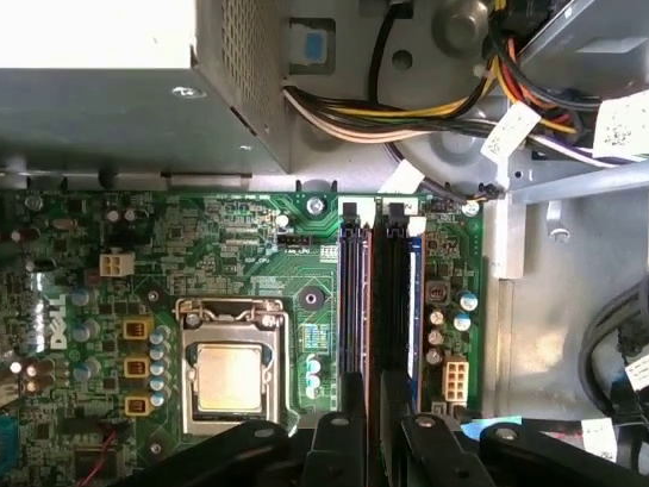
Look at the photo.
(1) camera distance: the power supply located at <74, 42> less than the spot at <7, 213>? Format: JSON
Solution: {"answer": true}
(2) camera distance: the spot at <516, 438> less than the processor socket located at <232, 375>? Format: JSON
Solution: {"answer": true}
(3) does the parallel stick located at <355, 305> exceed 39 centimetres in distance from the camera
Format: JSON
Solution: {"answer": false}
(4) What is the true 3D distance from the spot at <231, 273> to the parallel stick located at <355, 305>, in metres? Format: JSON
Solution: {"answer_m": 0.060}
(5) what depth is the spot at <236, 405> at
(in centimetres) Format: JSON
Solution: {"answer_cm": 22.1}
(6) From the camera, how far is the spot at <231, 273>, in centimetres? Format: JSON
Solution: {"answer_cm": 22.3}
